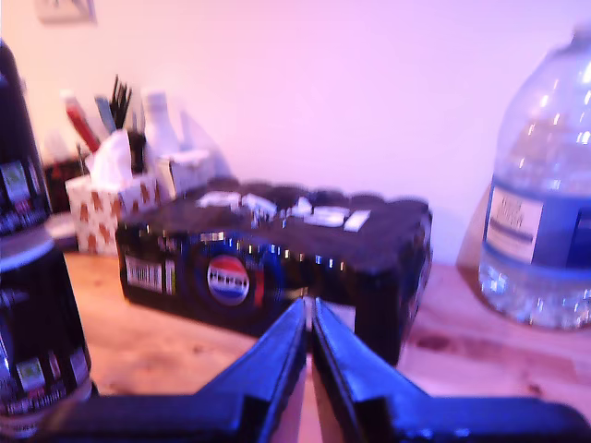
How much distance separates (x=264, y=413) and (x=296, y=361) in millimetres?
38

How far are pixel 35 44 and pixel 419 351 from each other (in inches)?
37.71

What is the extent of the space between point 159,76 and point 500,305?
2.255 feet

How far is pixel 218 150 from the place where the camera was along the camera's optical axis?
0.786 metres

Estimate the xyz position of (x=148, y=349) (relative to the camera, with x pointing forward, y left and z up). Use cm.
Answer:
(49.7, 18.2, -14.9)

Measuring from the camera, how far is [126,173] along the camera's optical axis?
728 mm

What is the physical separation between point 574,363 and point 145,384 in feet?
1.525

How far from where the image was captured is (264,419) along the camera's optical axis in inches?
2.71

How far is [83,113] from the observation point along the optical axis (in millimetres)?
737

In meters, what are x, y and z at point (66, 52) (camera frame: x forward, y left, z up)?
(0.848, 0.475, 0.347)

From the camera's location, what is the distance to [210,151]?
0.795 m

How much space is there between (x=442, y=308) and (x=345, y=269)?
207mm

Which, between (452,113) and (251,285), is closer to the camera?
(251,285)

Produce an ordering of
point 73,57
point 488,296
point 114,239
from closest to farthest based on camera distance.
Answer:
1. point 488,296
2. point 114,239
3. point 73,57

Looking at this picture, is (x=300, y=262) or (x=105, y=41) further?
(x=105, y=41)

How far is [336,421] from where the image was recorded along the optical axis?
88 millimetres

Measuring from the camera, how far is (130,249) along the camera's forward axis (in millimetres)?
552

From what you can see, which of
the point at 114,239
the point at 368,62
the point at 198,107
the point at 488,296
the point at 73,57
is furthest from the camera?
the point at 73,57

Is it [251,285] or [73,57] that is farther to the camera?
[73,57]

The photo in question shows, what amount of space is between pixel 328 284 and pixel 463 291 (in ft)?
0.855

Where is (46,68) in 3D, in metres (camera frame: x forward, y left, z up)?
(0.888, 0.540, 0.329)

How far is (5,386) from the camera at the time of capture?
0.243 meters

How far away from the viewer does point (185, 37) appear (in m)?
0.731
